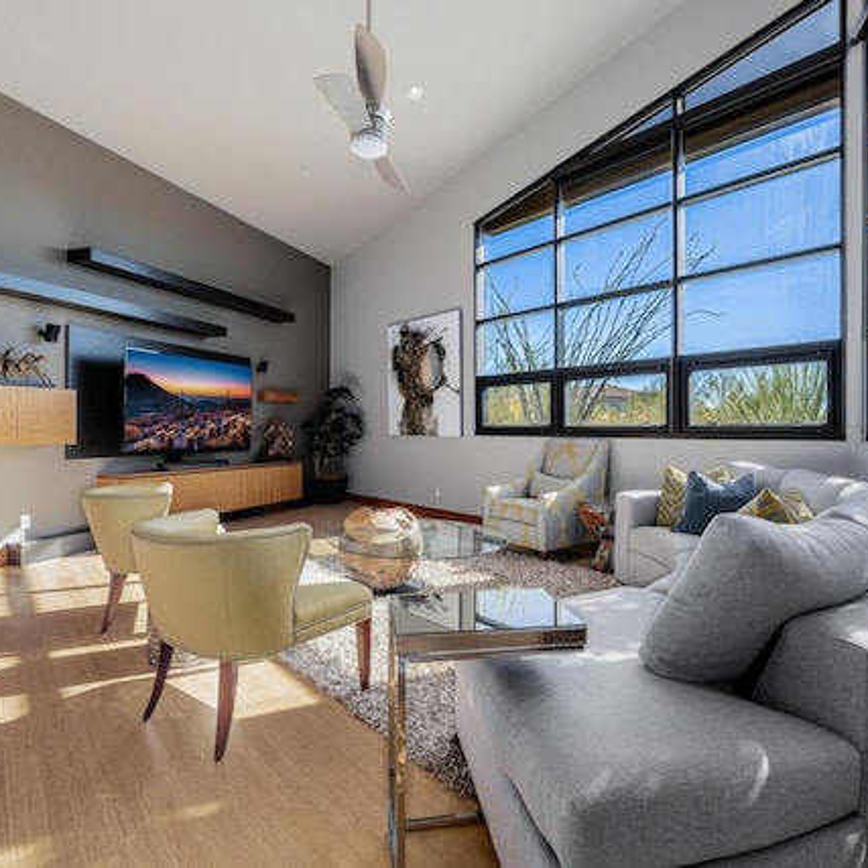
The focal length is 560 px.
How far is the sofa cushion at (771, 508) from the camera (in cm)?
252.1
